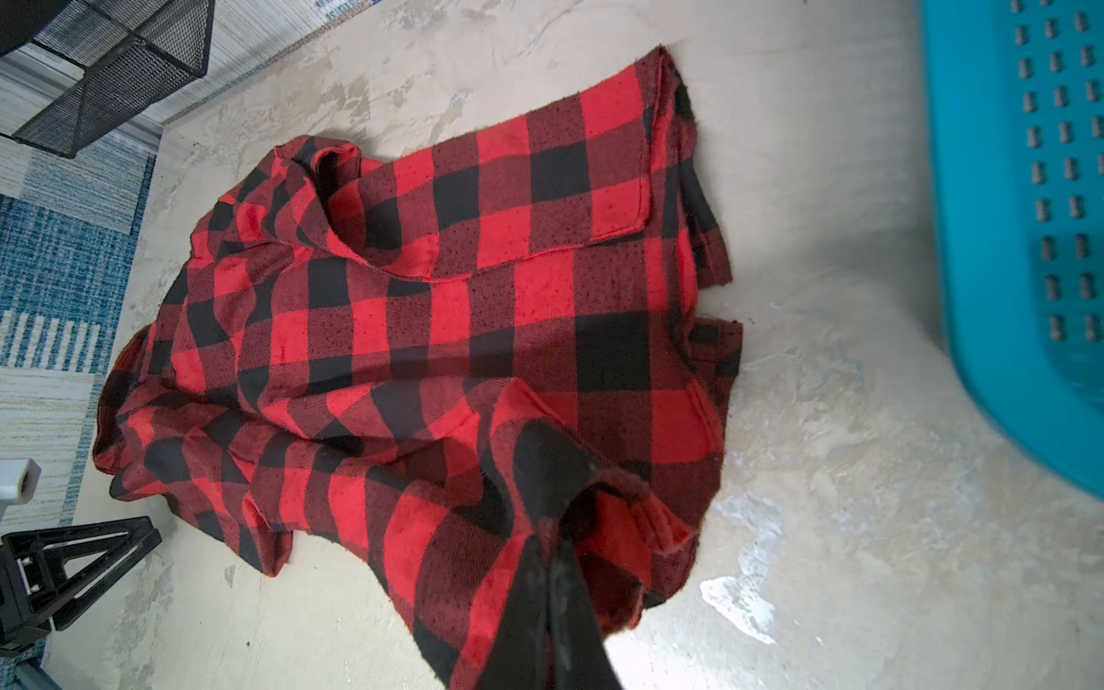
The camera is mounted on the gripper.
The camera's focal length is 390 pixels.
Prompt: Which object has the greater depth, the cloth near [289, 398] or the teal basket near [986, 96]?
Response: the cloth

Prompt: I'm curious how wide the cloth near [289, 398] is.
Response: 0.324m

